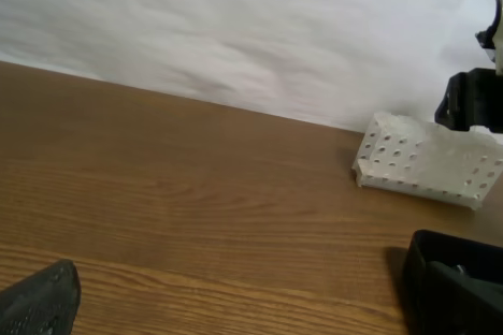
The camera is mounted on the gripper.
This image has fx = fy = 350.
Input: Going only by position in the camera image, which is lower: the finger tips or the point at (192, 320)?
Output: the point at (192, 320)
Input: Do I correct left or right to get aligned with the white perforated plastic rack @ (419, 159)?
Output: right
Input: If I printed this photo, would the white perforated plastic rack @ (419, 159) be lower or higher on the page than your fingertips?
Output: higher
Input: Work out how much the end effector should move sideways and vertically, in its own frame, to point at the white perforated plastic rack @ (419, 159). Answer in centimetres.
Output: right: 20.8 cm, down: 13.8 cm
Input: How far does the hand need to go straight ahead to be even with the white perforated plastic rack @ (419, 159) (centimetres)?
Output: 35.3 cm
